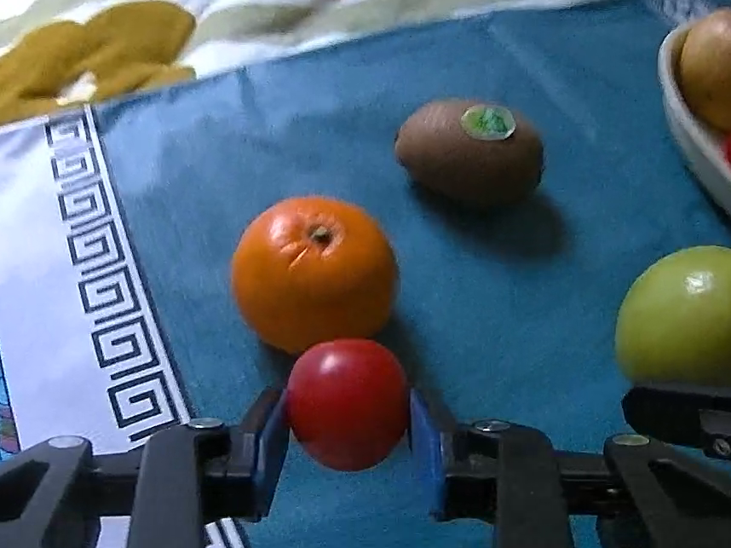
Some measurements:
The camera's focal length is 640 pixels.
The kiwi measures 6 centimetres across.
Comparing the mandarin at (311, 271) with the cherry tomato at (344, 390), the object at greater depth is the mandarin.
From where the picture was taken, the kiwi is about 26 centimetres away.
